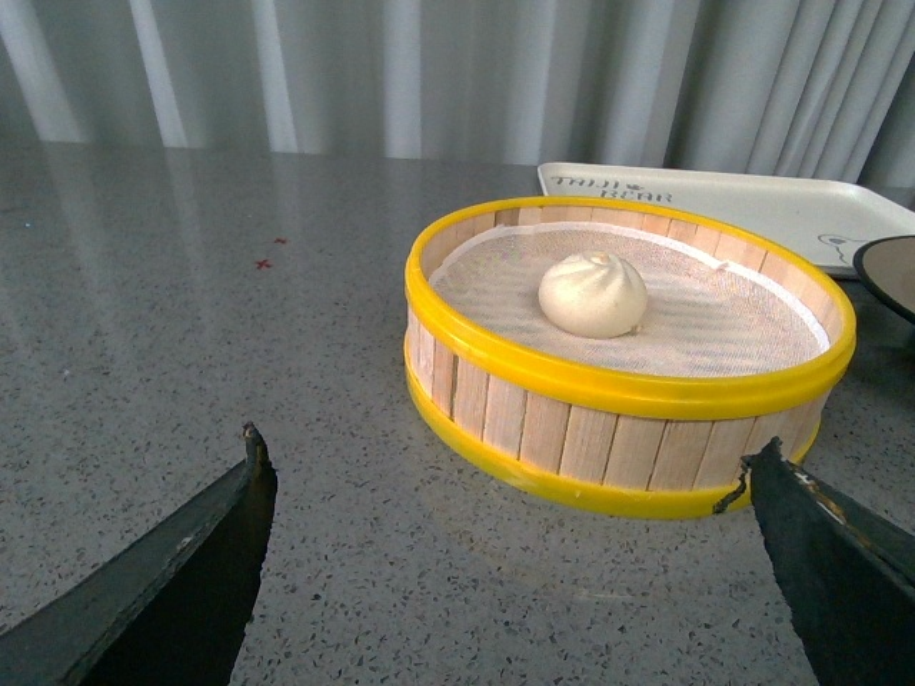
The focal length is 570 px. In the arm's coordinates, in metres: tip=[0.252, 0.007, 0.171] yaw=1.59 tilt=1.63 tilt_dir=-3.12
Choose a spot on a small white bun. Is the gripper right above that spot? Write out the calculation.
Small white bun: at (592, 293)
Going straight down, the gripper lands: below the image
Offset right in the image ~ 0.061 m
Offset up in the image ~ 0.190 m
Image right, in the arm's axes = (cos(yaw), sin(yaw)) = (cos(1.59), sin(1.59)) = (-0.019, 1.000)
Image up, in the arm's axes = (-sin(yaw), cos(yaw)) = (-1.000, -0.019)
Move = offset right * image right + offset up * image up = 0.061 * (-0.019, 1.000) + 0.190 * (-1.000, -0.019) = (-0.191, 0.057) m
Target = tip + move = (0.252, 0.007) + (-0.191, 0.057) = (0.061, 0.064) m
Distance to move = sqrt((-0.191)**2 + 0.057**2) = 0.199 m
Lined up (within 0.02 m)? 0.199 >= 0.02, so no
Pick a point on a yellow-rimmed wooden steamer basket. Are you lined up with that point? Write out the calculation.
Yellow-rimmed wooden steamer basket: at (626, 443)
Going straight down, the gripper lands: below the image
Offset right in the image ~ 0.056 m
Offset up in the image ~ 0.094 m
Image right, in the arm's axes = (cos(yaw), sin(yaw)) = (cos(1.59), sin(1.59)) = (-0.019, 1.000)
Image up, in the arm's axes = (-sin(yaw), cos(yaw)) = (-1.000, -0.019)
Move = offset right * image right + offset up * image up = 0.056 * (-0.019, 1.000) + 0.094 * (-1.000, -0.019) = (-0.095, 0.054) m
Target = tip + move = (0.252, 0.007) + (-0.095, 0.054) = (0.157, 0.061) m
Distance to move = sqrt((-0.095)**2 + 0.054**2) = 0.109 m
Lined up (within 0.02 m)? 0.109 >= 0.02, so no
